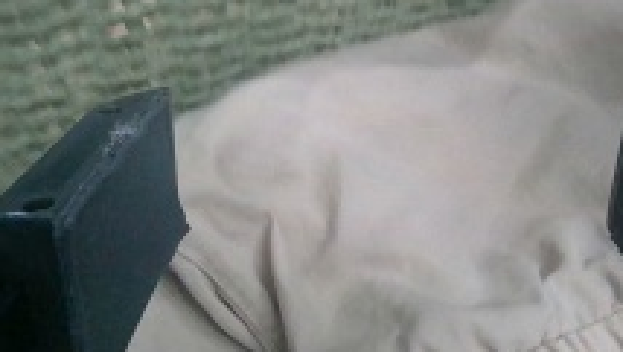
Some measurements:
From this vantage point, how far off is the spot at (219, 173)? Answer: approx. 18.3 cm
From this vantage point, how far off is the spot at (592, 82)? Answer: approx. 25.7 cm
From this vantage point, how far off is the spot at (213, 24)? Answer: approx. 20.5 cm
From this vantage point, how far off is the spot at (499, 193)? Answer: approx. 23.1 cm
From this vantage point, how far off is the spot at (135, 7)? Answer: approx. 18.3 cm
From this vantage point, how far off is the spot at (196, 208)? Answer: approx. 17.7 cm
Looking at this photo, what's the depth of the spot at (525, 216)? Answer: approx. 22.4 cm
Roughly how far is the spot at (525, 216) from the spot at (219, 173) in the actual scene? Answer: approx. 11.1 cm
